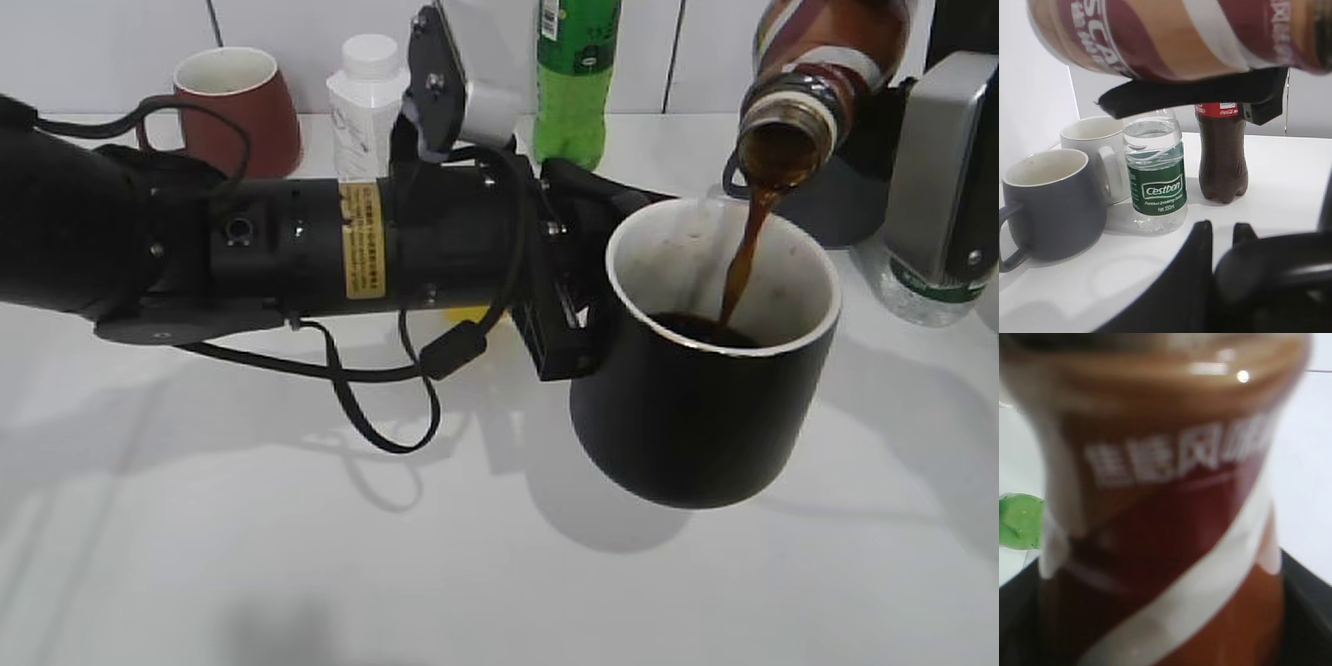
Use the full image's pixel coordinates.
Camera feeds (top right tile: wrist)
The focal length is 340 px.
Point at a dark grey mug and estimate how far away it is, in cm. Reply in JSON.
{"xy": [1051, 204], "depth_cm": 30.9}
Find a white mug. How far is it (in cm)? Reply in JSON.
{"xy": [1096, 149], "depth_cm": 38.6}
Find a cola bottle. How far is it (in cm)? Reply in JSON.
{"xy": [1222, 152], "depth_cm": 39.4}
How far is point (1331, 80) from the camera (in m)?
0.579
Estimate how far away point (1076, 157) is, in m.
0.359
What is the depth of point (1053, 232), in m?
0.319
